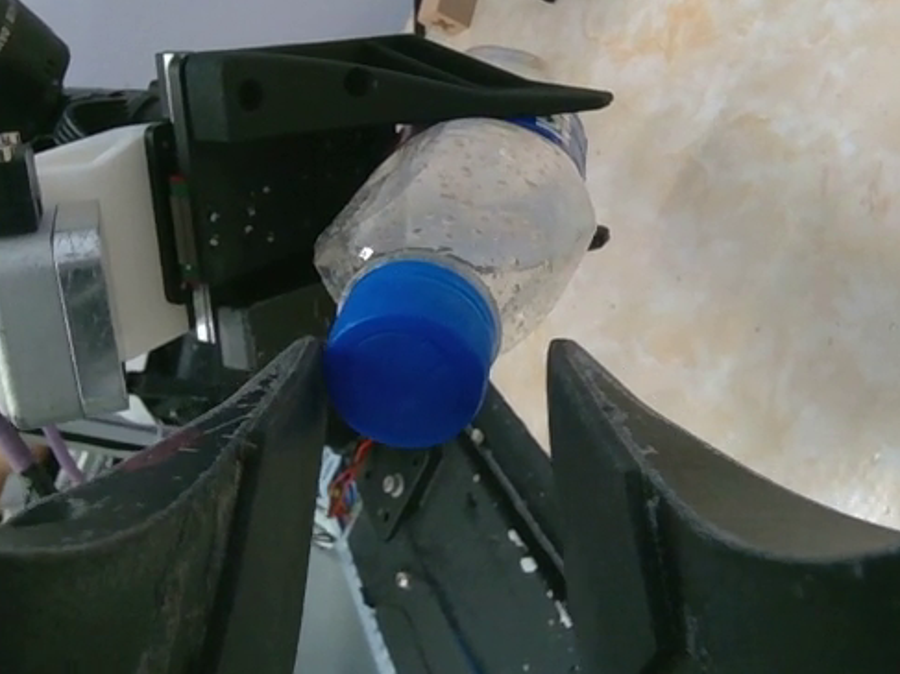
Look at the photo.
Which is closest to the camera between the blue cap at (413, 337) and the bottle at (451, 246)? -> blue cap
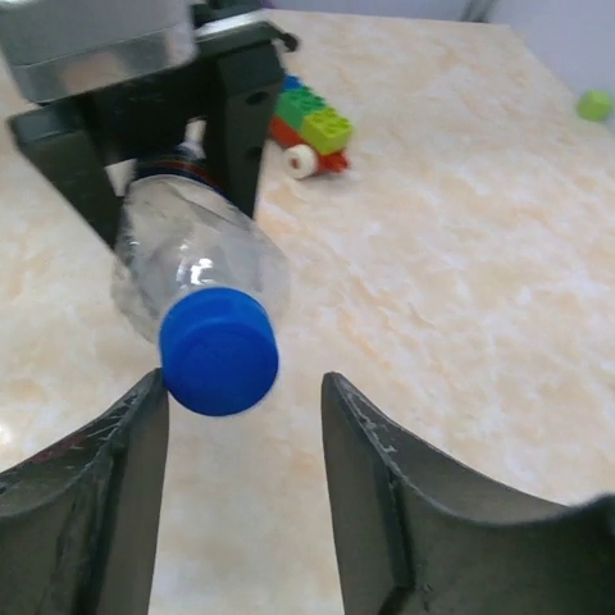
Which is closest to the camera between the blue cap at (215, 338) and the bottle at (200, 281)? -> blue cap
